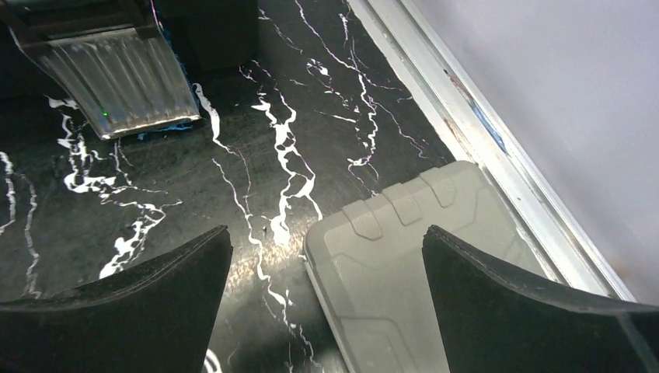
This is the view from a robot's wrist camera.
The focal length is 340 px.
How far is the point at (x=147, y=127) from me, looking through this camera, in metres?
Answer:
0.224 metres
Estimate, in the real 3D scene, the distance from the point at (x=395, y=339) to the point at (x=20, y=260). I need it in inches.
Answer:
9.0 inches
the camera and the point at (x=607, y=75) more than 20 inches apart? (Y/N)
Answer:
N
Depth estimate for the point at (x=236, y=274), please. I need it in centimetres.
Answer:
21.5 centimetres
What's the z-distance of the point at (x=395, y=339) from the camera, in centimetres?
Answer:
17.0 centimetres
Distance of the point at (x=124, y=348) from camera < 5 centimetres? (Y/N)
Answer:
N
